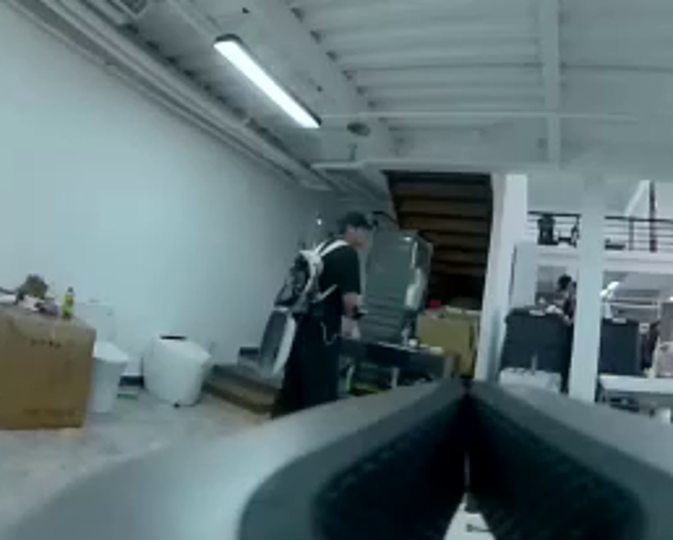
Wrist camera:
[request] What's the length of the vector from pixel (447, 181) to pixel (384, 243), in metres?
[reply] 1.0m.
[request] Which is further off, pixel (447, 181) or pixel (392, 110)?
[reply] Pixel (447, 181).
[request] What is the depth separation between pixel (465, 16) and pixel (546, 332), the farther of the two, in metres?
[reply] 1.3m.
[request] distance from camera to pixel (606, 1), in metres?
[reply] 1.4m.
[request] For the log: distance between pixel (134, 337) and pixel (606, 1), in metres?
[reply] 4.2m.
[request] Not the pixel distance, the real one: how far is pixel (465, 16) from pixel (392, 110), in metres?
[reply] 1.4m.
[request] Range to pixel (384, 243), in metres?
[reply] 4.0m.
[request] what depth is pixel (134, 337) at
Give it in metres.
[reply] 3.5m.
